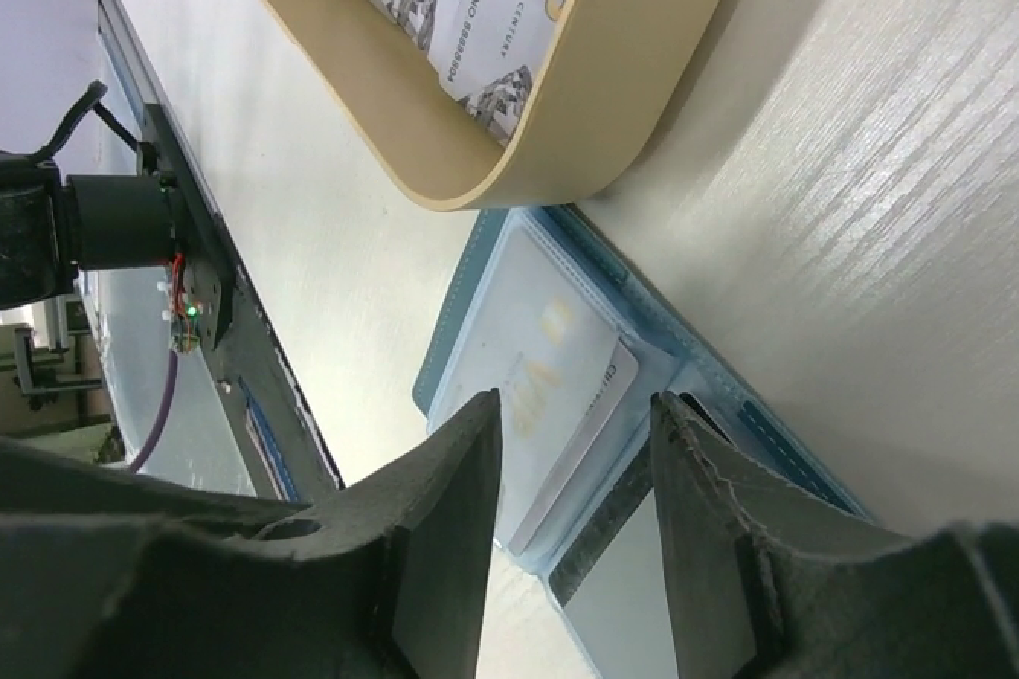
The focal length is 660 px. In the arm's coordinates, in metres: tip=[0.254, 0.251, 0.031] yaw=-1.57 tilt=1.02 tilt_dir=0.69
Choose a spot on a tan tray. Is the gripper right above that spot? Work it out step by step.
Tan tray: at (639, 6)
Spot straight below the gripper: (617, 391)
Gap right in the picture ≈ 0.022 m
Gap up in the picture ≈ 0.078 m
Picture right, in the arm's axes = (cos(yaw), sin(yaw)) = (cos(-1.57), sin(-1.57)) = (0.001, -1.000)
Picture up, in the arm's axes = (-sin(yaw), cos(yaw)) = (1.000, 0.001)
Move = gap right * picture right + gap up * picture up = 0.022 * (0.001, -1.000) + 0.078 * (1.000, 0.001) = (0.078, -0.022) m
Goal = tip + move = (0.254, 0.251) + (0.078, -0.022) = (0.332, 0.229) m
Length of the move = sqrt(0.078^2 + (-0.022)^2) = 0.081 m
Lined up (within 0.02 m)? 0.081 >= 0.02, so no
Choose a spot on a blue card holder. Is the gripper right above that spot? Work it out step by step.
Blue card holder: at (685, 371)
Spot straight below the gripper: (617, 391)
Gap right in the picture ≈ 0.017 m
Gap up in the picture ≈ 0.007 m
Picture right, in the arm's axes = (cos(yaw), sin(yaw)) = (cos(-1.57), sin(-1.57)) = (0.001, -1.000)
Picture up, in the arm's axes = (-sin(yaw), cos(yaw)) = (1.000, 0.001)
Move = gap right * picture right + gap up * picture up = 0.017 * (0.001, -1.000) + 0.007 * (1.000, 0.001) = (0.007, -0.017) m
Goal = tip + move = (0.254, 0.251) + (0.007, -0.017) = (0.261, 0.234) m
Length of the move = sqrt(0.007^2 + (-0.017)^2) = 0.018 m
Lined up (within 0.02 m)? 0.018 < 0.02, so yes
